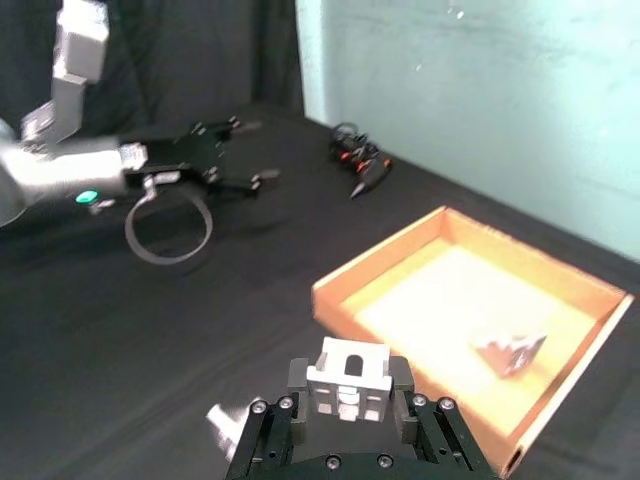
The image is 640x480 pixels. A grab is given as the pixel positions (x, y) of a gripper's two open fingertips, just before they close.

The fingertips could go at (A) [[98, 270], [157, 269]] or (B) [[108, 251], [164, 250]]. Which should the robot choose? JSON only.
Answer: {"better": "B", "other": "misses"}

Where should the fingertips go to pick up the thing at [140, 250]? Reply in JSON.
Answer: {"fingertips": [[122, 243], [153, 242]]}

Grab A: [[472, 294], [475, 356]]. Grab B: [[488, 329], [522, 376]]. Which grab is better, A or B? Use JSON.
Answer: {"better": "B", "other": "misses"}

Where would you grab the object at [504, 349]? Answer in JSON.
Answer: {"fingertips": [[503, 320], [512, 394]]}

